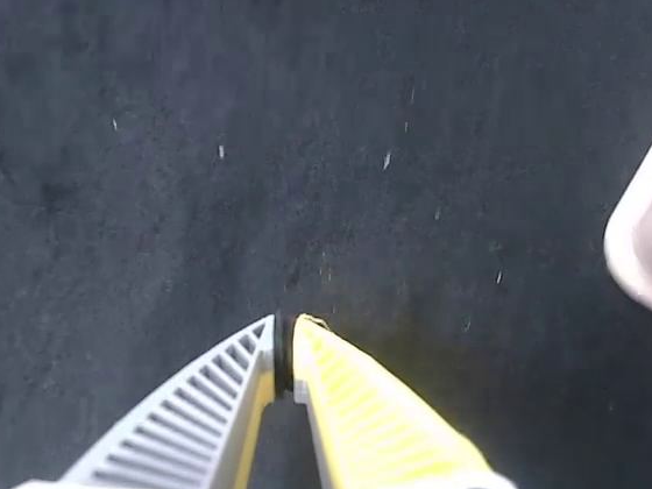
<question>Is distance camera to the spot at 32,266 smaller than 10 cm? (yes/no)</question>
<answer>No.</answer>
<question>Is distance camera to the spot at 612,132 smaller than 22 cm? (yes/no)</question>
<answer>Yes.</answer>
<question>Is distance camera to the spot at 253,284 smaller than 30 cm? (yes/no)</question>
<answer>Yes.</answer>
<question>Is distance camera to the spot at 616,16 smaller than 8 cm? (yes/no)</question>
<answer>No.</answer>
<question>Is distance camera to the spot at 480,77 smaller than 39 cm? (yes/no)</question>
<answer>Yes.</answer>
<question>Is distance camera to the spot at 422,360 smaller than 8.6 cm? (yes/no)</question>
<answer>No.</answer>
